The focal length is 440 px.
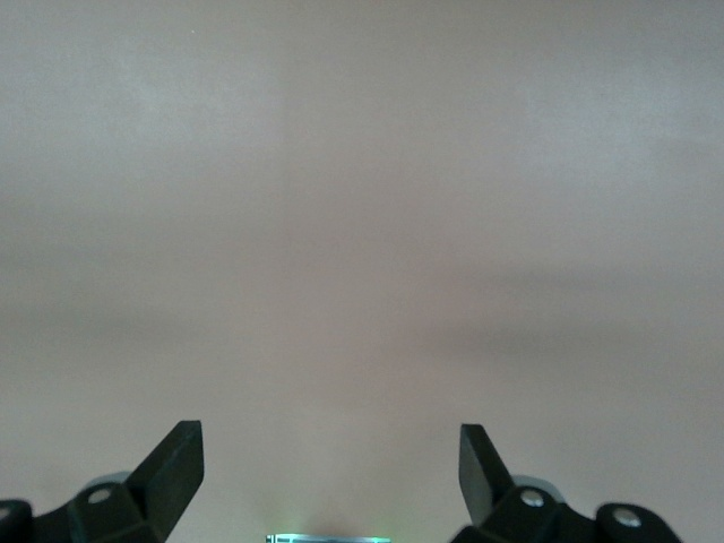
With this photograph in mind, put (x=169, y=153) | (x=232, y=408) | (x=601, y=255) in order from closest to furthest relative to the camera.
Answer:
(x=169, y=153), (x=601, y=255), (x=232, y=408)

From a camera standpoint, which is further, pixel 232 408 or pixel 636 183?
pixel 232 408

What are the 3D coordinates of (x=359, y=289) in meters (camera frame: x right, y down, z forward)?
(-0.008, 0.021, 0.588)

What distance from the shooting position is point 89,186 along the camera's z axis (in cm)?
54.9

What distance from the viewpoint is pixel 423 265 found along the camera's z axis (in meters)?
0.581

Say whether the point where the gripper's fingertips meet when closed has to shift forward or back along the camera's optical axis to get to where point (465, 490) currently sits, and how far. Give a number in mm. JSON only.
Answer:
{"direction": "back", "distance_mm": 23}

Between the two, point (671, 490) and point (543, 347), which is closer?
point (543, 347)

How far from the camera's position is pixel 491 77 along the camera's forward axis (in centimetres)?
52.6

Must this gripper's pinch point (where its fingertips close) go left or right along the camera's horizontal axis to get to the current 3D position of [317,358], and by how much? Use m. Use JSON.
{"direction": "left", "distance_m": 0.055}

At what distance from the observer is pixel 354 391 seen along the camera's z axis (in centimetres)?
62.5

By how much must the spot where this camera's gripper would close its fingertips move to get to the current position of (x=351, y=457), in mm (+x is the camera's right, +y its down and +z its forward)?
(-10, 215, 487)

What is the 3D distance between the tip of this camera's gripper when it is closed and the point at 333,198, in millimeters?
426

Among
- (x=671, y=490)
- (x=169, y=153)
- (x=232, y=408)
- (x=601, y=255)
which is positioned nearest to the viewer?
(x=169, y=153)

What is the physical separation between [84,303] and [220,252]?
201mm

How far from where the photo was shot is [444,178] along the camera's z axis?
55.5cm

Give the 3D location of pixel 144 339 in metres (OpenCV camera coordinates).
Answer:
(-0.304, 0.092, 0.600)

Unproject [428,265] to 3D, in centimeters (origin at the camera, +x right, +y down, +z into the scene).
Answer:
(8.4, -1.1, 58.1)

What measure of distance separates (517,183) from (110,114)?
512 mm

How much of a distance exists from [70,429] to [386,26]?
2.293 ft

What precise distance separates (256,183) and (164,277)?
17.7 centimetres

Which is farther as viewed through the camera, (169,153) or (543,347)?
(543,347)

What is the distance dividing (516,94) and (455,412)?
17.18 inches

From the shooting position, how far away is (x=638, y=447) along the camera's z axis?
2.150 ft

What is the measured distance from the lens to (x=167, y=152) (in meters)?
0.541

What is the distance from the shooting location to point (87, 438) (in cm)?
63.6

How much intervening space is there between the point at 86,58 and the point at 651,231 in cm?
73.8

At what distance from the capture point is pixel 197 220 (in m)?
0.562
